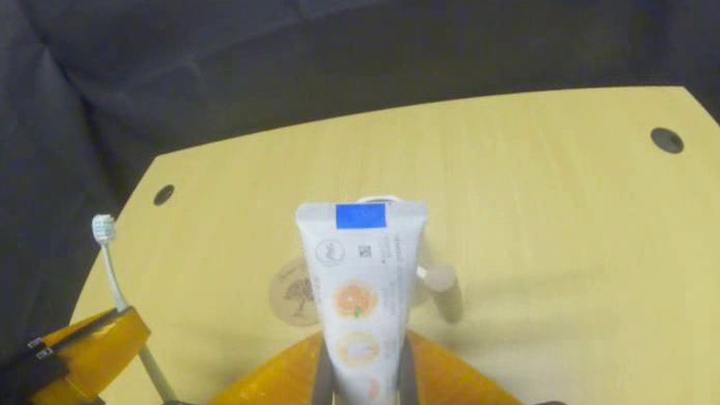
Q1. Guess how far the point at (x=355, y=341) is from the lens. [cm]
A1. approx. 11.6 centimeters

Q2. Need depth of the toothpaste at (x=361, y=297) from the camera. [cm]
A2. approx. 11.3 centimeters

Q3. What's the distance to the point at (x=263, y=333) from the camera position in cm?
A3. approx. 31.0 centimeters

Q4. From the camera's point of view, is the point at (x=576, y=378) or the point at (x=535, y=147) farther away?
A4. the point at (x=535, y=147)

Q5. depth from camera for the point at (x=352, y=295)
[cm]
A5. approx. 11.3 centimeters

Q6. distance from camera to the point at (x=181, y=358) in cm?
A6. approx. 31.1 centimeters

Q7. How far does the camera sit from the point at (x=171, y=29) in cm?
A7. approx. 50.1 centimeters

